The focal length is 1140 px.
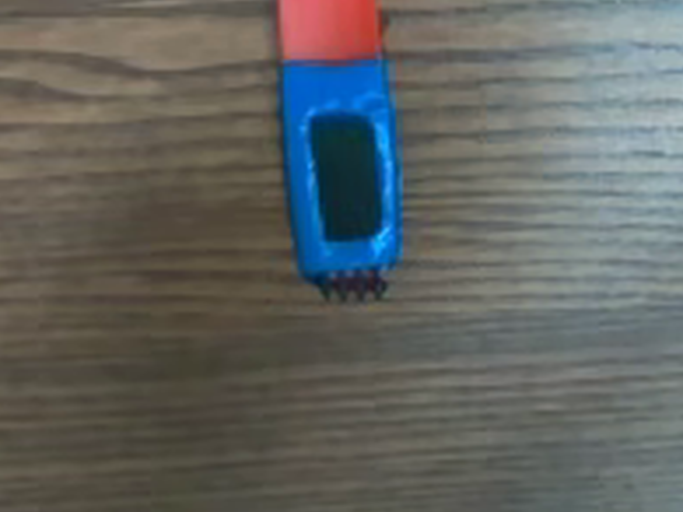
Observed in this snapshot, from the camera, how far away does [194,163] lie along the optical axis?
0.26m

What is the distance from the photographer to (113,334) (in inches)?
10.54

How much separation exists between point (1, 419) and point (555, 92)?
5.59 inches

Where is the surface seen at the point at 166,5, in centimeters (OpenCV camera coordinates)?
(-3.5, -5.3, 25.7)

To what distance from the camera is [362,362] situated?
0.853 feet

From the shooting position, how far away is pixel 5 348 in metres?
0.27

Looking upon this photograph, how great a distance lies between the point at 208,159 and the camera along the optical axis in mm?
260

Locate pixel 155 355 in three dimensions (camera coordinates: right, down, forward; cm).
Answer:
(-3.9, 2.2, 26.7)

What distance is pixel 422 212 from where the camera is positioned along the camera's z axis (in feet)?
0.83

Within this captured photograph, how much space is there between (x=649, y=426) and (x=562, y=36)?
0.09 metres

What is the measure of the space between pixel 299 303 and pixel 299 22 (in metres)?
0.06

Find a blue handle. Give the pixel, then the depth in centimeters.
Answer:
(337,166), 24.0 centimeters

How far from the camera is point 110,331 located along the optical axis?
0.27 m

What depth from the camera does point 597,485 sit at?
0.26 m

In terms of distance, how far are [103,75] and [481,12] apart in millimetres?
82
